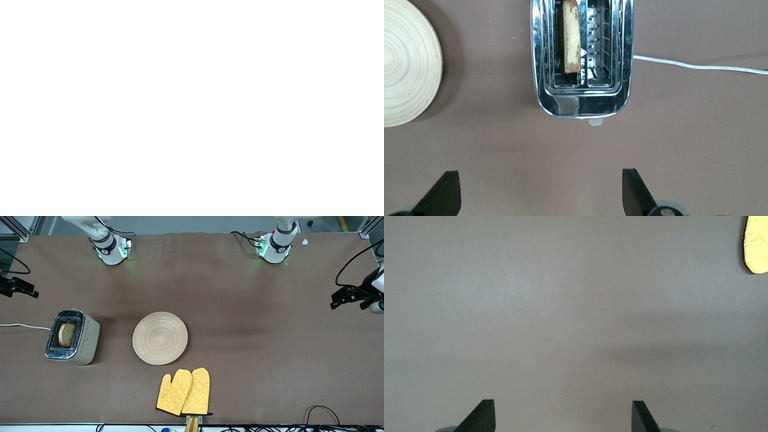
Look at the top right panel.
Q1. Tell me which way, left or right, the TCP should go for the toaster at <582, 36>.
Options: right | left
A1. right

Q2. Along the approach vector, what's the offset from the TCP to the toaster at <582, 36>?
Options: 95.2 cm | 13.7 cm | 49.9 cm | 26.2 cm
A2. 26.2 cm

